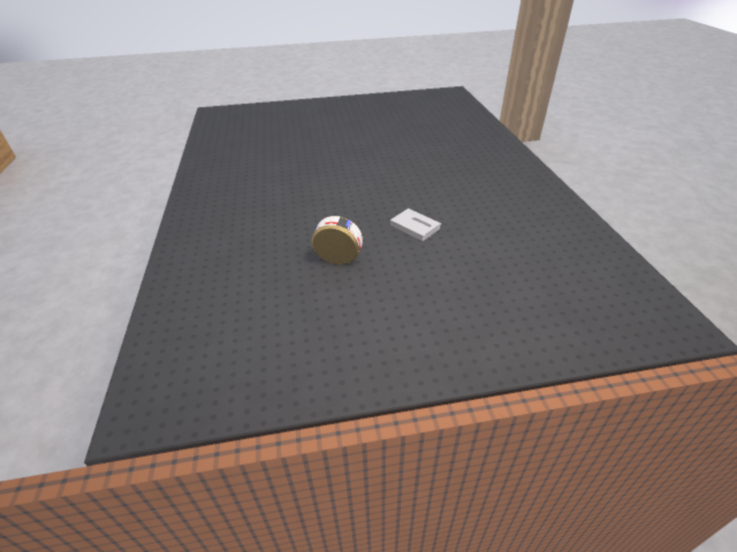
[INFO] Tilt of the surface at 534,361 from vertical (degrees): 90
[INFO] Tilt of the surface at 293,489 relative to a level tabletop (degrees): 90
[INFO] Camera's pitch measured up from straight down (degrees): 49
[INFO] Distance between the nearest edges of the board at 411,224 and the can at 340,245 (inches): 4
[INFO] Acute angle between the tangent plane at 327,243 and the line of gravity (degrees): 0
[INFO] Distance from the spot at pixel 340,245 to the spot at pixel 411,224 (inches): 7
